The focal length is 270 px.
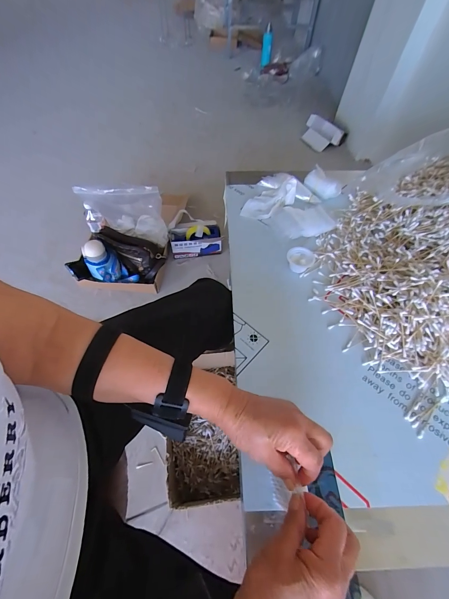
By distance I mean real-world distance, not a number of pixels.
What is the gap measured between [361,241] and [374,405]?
0.335 m

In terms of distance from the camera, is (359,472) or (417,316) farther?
(417,316)

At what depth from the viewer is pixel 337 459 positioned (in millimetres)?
369

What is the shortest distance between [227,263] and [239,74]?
2.021 metres

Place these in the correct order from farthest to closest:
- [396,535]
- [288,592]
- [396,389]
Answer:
[396,389] → [396,535] → [288,592]

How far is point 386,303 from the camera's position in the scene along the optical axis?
0.464 m

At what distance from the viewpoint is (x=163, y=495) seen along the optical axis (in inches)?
28.01

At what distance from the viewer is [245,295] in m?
0.553

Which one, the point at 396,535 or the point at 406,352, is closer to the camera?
the point at 396,535

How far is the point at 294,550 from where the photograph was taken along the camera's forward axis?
0.235 metres

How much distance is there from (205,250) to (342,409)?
874 mm

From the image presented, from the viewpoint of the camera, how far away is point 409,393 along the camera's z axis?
41.4 cm

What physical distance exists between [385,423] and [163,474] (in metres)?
0.620

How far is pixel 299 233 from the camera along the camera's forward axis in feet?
1.879

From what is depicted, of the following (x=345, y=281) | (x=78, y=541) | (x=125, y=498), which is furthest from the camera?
(x=345, y=281)

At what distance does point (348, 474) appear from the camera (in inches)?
14.13

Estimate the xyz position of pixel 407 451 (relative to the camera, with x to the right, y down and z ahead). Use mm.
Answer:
(257, 212, 374)

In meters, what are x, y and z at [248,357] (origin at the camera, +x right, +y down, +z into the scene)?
(0.040, 0.097, 0.448)

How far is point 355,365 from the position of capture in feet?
1.438

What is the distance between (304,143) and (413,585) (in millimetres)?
1940

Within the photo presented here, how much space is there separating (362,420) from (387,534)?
0.128 metres

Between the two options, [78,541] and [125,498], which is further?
[125,498]

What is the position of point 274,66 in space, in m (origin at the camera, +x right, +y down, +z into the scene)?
(0.391, -1.828, 2.093)
